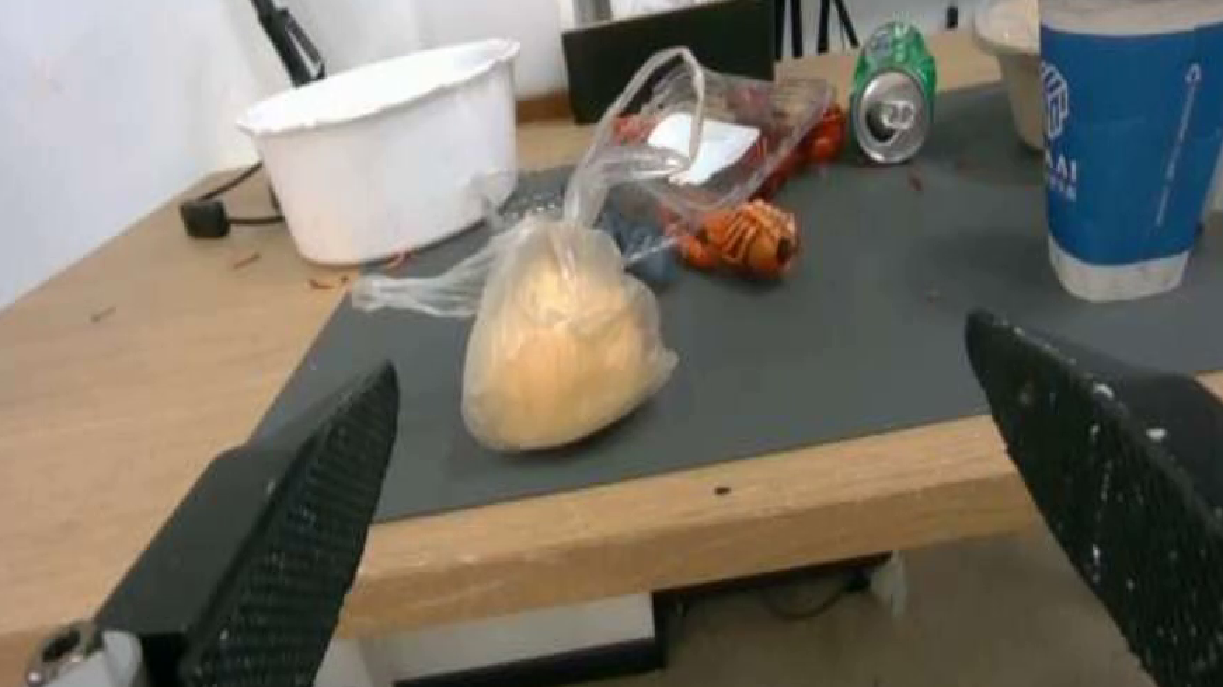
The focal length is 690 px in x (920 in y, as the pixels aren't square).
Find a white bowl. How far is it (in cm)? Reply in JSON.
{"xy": [389, 145], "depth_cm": 48.4}
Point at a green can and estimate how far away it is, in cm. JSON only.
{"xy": [889, 91], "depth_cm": 49.2}
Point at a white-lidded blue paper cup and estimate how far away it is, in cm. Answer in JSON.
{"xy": [1146, 87], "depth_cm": 27.9}
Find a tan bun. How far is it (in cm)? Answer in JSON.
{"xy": [560, 339], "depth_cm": 27.5}
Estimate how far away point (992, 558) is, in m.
1.281
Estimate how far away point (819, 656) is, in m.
1.190
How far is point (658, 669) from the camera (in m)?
1.226
